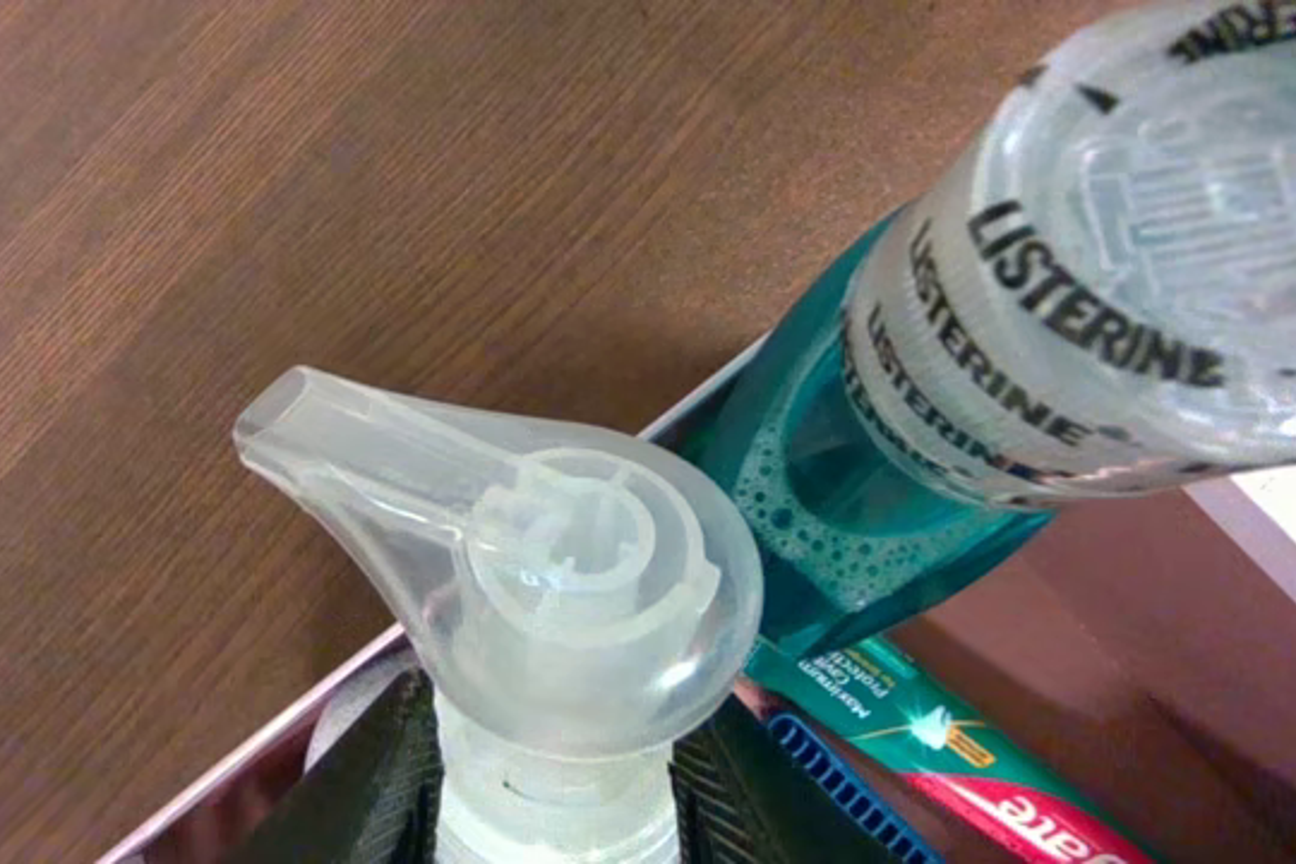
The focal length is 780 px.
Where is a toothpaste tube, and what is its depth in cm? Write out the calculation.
Position in the image: (862, 692)
Edges: (926, 795), (979, 715)
Size in the image = sqrt((979 - 926)**2 + (795 - 715)**2) = 96 px
Actual size ~ 2.4 cm
Depth = focal length * actual size / size in the image = 780 * 2.4 / 96 = 19.5 cm
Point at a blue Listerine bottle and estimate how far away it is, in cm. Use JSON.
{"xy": [1054, 346], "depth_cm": 4.7}
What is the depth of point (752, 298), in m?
0.227
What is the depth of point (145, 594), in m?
0.235
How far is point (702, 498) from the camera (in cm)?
8.6
